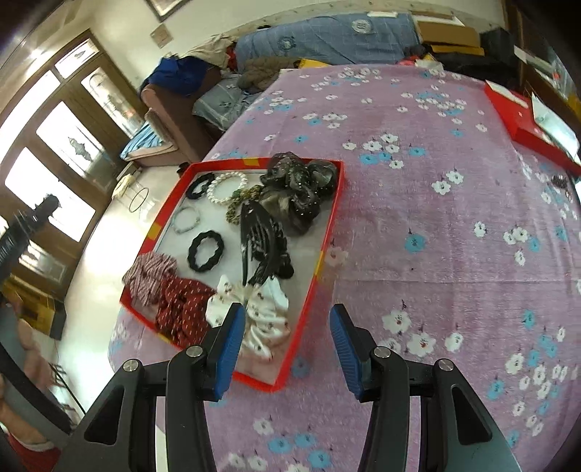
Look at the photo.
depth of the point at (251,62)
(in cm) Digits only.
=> 126.9
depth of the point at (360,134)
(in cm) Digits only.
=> 30.6
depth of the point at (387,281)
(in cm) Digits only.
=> 20.1
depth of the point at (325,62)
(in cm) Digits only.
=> 106.9
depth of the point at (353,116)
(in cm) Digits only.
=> 33.4
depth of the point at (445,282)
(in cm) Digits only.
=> 17.9
